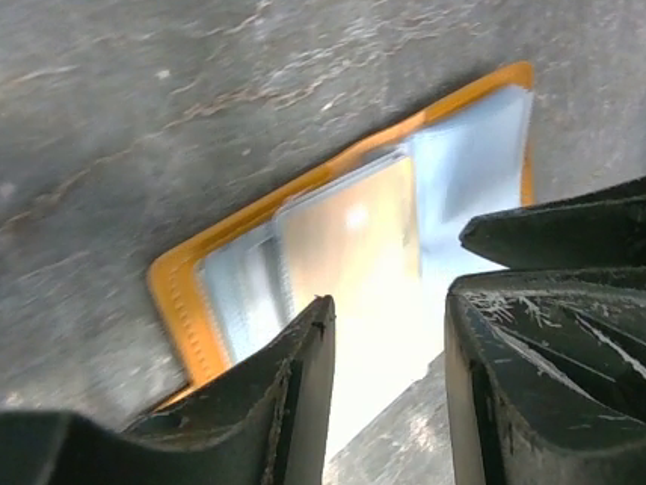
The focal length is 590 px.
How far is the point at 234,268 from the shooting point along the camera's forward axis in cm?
15.8

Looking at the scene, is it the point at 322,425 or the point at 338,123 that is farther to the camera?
the point at 338,123

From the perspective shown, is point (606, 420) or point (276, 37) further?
point (276, 37)

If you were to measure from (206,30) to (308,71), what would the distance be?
3.3cm

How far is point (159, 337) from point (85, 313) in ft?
0.07

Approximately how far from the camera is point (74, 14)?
0.389ft

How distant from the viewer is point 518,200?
258 millimetres

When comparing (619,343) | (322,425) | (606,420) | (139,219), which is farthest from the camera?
(619,343)

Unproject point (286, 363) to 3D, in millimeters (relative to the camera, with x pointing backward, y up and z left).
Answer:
(-101, -20, 6)

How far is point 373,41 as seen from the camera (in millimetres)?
174

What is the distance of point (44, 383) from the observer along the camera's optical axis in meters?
0.14

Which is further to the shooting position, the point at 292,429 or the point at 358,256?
the point at 358,256

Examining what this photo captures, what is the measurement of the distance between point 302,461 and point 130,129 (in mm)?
79

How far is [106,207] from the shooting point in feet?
0.44

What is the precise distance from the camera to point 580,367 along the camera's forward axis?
7.29 inches

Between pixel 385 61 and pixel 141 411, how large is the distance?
120mm

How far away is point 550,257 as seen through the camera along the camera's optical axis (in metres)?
0.20

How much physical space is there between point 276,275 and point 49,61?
7.7 centimetres

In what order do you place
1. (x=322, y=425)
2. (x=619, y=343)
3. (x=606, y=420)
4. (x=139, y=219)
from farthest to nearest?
1. (x=619, y=343)
2. (x=139, y=219)
3. (x=322, y=425)
4. (x=606, y=420)

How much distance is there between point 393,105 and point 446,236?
0.190 ft

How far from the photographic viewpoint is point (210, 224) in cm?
15.4

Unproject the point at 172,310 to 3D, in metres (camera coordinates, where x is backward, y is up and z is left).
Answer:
(-0.150, -0.017, 0.036)

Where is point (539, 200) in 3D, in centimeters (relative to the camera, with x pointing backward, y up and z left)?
(-28.1, 2.1, -10.7)
